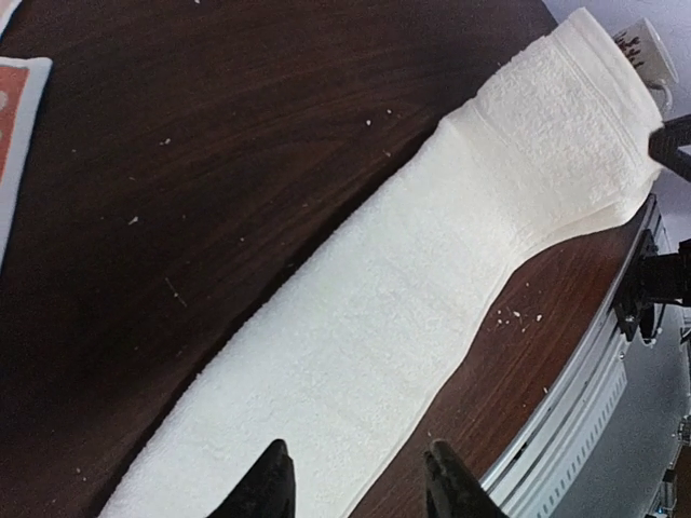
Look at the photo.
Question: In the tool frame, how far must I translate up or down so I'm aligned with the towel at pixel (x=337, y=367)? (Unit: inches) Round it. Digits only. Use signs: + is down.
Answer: 2

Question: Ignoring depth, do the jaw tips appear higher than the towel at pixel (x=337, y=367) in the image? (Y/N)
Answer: N

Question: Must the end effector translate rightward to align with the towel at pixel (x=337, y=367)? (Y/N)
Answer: N

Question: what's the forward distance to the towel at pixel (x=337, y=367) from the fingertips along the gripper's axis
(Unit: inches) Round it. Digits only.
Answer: 4

